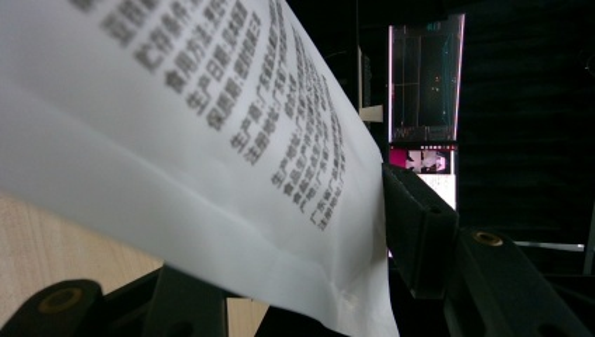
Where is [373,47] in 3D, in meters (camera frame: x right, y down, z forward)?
(0.719, -1.130, 2.840)

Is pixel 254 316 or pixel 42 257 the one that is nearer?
pixel 42 257

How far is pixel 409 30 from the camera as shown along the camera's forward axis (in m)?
2.720

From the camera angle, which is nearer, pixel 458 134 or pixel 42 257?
pixel 42 257

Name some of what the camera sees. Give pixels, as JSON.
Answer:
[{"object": "printed pouch", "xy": [174, 127]}]

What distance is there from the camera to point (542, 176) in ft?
9.310

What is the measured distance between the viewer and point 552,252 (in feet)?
9.431

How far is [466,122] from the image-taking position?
2.862m

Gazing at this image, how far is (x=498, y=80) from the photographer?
107.78 inches

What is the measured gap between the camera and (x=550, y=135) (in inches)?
108.71

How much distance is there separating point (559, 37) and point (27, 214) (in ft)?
11.797

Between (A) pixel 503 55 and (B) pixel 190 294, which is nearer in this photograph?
(B) pixel 190 294

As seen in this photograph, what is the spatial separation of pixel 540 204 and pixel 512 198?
25.4 cm

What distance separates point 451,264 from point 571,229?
12.614 ft

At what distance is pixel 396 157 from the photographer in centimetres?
297.9

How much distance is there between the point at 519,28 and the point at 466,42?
424mm

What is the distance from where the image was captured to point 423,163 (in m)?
2.930

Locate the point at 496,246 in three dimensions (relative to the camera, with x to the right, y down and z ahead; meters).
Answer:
(0.044, 0.017, 0.067)
